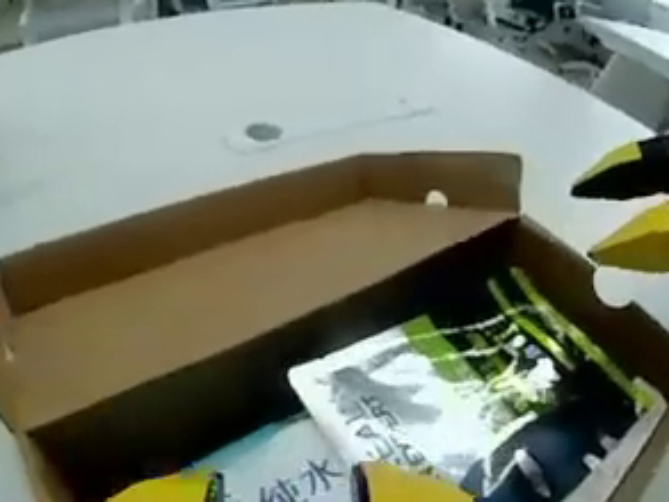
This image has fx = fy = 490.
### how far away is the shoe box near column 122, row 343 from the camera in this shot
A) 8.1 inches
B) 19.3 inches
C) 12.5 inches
A

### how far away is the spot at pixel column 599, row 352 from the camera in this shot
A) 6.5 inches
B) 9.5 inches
B

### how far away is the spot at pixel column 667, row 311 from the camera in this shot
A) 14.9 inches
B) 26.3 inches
A

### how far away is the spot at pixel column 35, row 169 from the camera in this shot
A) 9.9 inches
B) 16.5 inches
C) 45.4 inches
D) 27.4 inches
B

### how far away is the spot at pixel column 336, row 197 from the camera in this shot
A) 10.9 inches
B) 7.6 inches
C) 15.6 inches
C

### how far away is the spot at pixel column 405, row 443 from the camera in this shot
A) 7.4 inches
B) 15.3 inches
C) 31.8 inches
A

